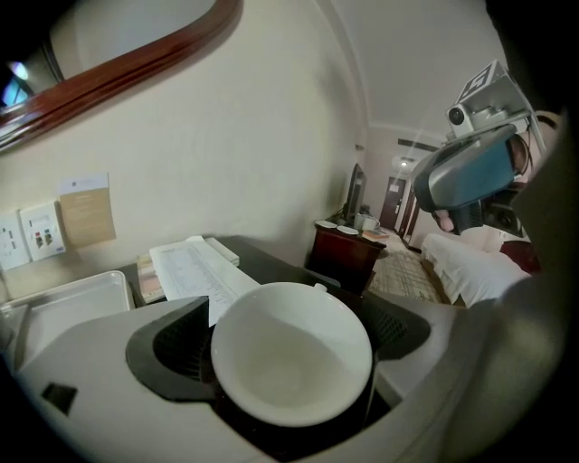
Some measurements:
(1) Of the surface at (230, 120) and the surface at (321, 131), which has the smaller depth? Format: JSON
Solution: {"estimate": "surface at (230, 120)"}
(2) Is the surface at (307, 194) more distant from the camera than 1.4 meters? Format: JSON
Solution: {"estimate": false}
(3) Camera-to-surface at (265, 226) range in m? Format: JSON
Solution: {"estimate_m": 0.519}
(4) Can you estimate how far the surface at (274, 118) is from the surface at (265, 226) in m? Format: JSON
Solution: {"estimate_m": 0.391}
